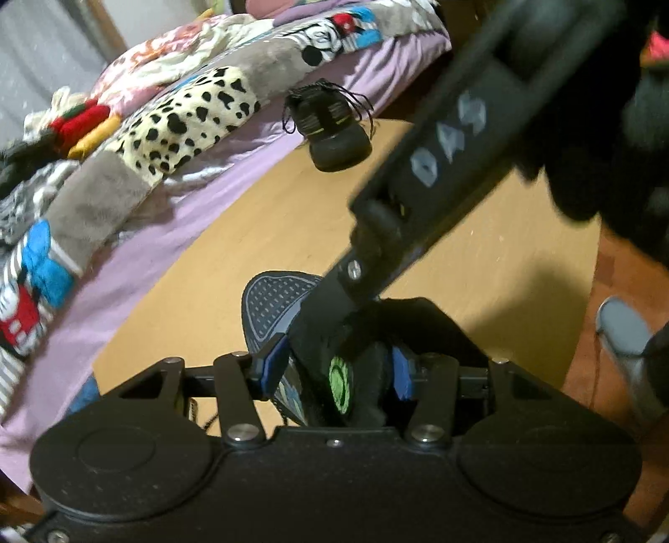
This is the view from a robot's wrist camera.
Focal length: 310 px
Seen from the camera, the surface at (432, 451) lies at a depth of five centimetres.
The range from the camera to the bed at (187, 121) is forty-seven centimetres.
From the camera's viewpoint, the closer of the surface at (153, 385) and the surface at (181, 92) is the surface at (153, 385).
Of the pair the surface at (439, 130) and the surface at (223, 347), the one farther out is the surface at (223, 347).
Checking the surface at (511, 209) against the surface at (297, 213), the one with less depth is the surface at (511, 209).
